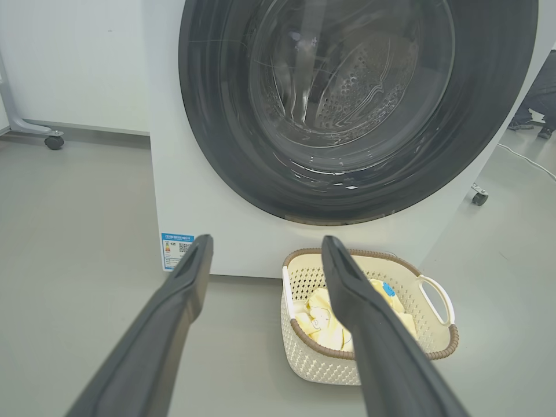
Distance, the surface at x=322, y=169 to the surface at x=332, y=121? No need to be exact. It's about 86 mm.
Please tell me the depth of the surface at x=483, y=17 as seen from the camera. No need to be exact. Depth: 360 mm.
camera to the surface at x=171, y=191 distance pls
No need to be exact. Looks like 503 mm.
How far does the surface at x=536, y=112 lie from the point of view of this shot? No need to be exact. About 2869 mm from the camera.
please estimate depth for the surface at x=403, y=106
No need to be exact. About 467 mm.
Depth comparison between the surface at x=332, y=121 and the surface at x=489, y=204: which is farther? I think the surface at x=489, y=204.
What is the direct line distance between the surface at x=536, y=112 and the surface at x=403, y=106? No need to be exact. Roughly 3510 mm in a straight line.
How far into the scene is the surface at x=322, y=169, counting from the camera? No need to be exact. About 501 mm.
